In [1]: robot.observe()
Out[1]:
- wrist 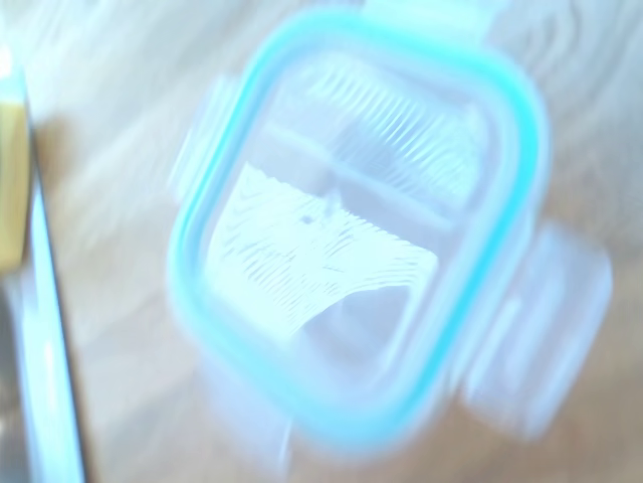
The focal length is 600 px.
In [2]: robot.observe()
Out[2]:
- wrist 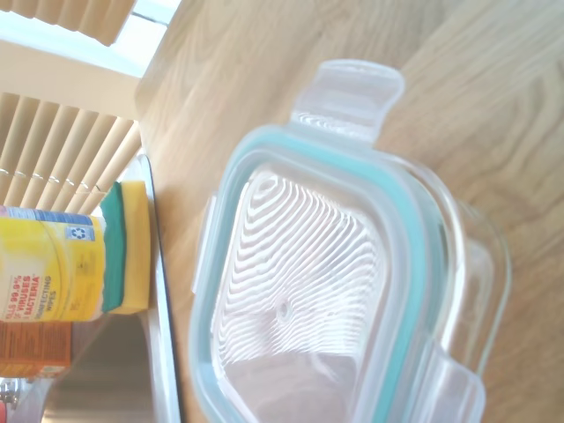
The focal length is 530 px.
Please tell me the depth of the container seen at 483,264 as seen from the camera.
19.6 cm.

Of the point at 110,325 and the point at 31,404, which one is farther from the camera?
The point at 31,404.

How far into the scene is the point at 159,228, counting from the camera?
44.2 cm.

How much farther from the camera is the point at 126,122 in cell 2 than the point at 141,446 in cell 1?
32.8 cm.

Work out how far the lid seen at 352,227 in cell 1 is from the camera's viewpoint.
26.6 cm.

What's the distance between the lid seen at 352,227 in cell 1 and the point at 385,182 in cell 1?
2.4 cm.

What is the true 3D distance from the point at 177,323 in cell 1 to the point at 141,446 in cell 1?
6.4 cm.

